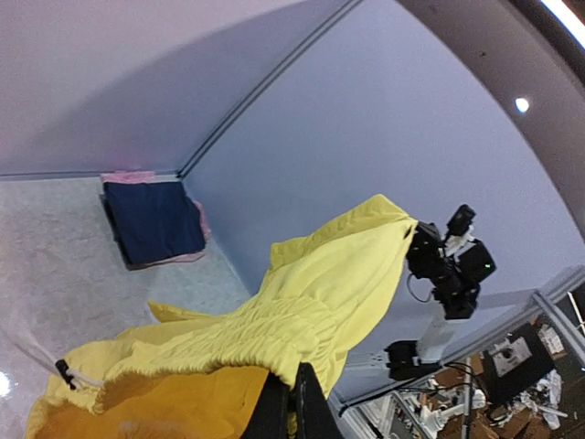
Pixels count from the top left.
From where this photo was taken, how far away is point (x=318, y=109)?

Approximately 0.881 metres

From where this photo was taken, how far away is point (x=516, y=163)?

Approximately 0.649 metres

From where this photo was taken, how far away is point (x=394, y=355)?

Approximately 0.714 metres

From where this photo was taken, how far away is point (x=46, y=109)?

Approximately 0.493 metres

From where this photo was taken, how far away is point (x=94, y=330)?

Approximately 0.523 metres

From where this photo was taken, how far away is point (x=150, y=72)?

Approximately 0.625 metres

